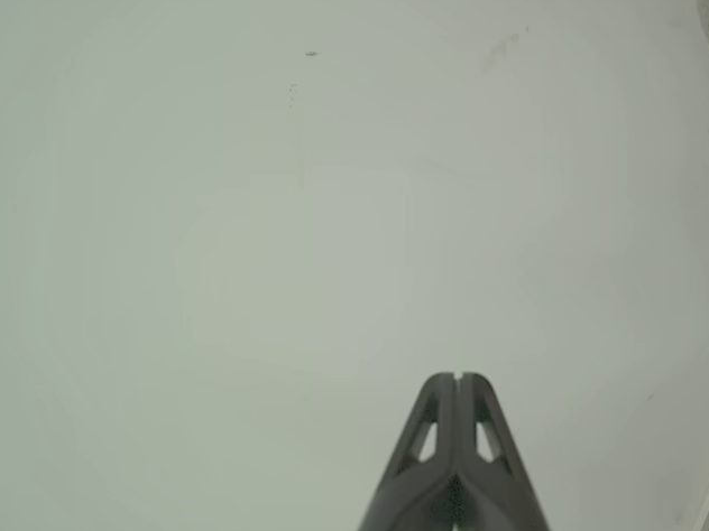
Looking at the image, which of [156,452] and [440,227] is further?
[156,452]

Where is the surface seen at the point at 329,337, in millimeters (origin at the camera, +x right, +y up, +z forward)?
(-29, -79, 607)

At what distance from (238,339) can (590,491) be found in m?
0.469

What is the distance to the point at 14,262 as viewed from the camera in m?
0.622

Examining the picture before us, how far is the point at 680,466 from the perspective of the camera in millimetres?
604

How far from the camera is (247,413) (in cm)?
65.4

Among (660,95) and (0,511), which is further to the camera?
(0,511)

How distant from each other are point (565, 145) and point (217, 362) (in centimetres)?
43.2

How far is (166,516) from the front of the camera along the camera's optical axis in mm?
724

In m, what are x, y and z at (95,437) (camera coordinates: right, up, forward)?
(-0.305, -0.206, 0.688)

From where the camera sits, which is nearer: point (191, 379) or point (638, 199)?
point (638, 199)

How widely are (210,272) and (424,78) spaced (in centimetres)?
28.5

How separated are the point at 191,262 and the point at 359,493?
1.112 ft

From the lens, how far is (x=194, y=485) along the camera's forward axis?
70.0 centimetres

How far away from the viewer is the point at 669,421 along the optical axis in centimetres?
58.7

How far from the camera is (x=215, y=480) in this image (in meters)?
0.694

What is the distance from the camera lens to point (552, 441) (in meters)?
0.614

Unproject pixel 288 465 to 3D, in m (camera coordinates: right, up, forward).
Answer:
(-0.084, -0.246, 0.672)

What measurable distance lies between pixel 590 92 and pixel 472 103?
10.7 centimetres

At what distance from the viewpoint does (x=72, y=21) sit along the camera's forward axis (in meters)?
0.540

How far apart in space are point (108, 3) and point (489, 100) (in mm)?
328
